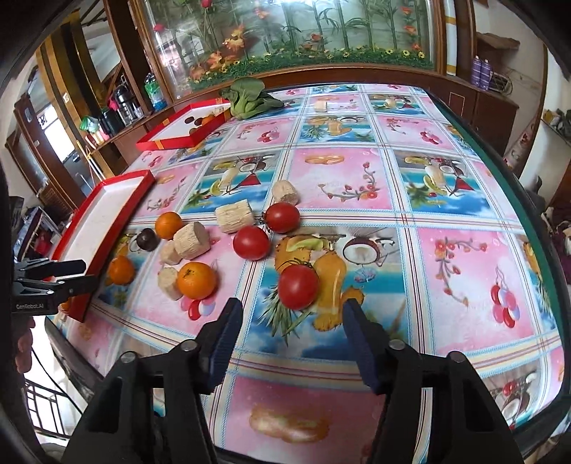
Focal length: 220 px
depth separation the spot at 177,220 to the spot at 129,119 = 972 mm
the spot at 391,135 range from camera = 305 mm
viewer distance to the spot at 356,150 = 285 mm
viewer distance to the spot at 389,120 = 342 mm
